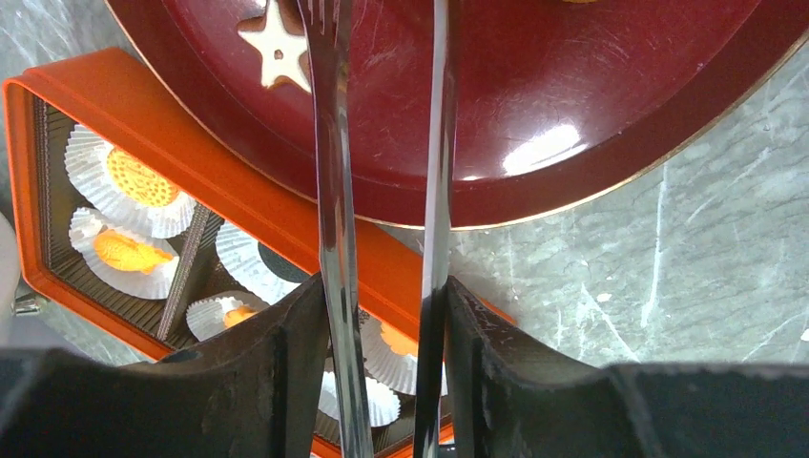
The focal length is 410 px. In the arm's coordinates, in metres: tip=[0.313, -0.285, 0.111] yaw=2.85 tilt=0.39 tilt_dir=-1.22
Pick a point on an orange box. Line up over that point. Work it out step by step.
Orange box: pixel (238, 197)
Where the gripper would land: (435, 171)
Error right in the picture ≈ -0.097 m
Error up in the picture ≈ -0.007 m
Picture right, in the arm's axes = (cos(yaw), sin(yaw)) = (cos(2.85), sin(2.85)) = (-0.958, 0.287)
Picture up, in the arm's axes = (-sin(yaw), cos(yaw)) = (-0.287, -0.958)
Move = error right × picture right + error up × picture up = -0.097 × (-0.958, 0.287) + (-0.007) × (-0.287, -0.958) = (0.095, -0.021) m
Target = tip + move = (0.313, -0.285) + (0.095, -0.021) = (0.408, -0.306) m
Distance to move = √(0.095² + (-0.021)²) = 0.097 m
Lined up already (within 0.02 m)? 0.097 ≥ 0.02, so no
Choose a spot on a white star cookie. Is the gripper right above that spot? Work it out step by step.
White star cookie: pixel (280, 51)
Where the gripper would land: (435, 171)
Error right in the picture ≈ -0.076 m
Error up in the picture ≈ 0.062 m
Picture right, in the arm's axes = (cos(yaw), sin(yaw)) = (cos(2.85), sin(2.85)) = (-0.958, 0.287)
Picture up, in the arm's axes = (-sin(yaw), cos(yaw)) = (-0.287, -0.958)
Move = error right × picture right + error up × picture up = -0.076 × (-0.958, 0.287) + 0.062 × (-0.287, -0.958) = (0.055, -0.081) m
Target = tip + move = (0.313, -0.285) + (0.055, -0.081) = (0.368, -0.366) m
Distance to move = √(0.055² + (-0.081)²) = 0.098 m
Lined up (within 0.02 m)? 0.098 ≥ 0.02, so no
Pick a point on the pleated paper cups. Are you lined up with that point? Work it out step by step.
Pleated paper cups: pixel (91, 157)
Where the gripper would land: (435, 171)
Error right in the picture ≈ -0.233 m
Error up in the picture ≈ -0.013 m, after correcting for the viewing angle (in raw pixels, the point is above the landing spot)
Picture right, in the arm's axes = (cos(yaw), sin(yaw)) = (cos(2.85), sin(2.85)) = (-0.958, 0.287)
Picture up, in the arm's axes = (-sin(yaw), cos(yaw)) = (-0.287, -0.958)
Move = error right × picture right + error up × picture up = -0.233 × (-0.958, 0.287) + (-0.013) × (-0.287, -0.958) = (0.227, -0.054) m
Target = tip + move = (0.313, -0.285) + (0.227, -0.054) = (0.540, -0.339) m
Distance to move = √(0.227² + (-0.054)²) = 0.233 m
Lined up (within 0.02 m)? 0.233 ≥ 0.02, so no
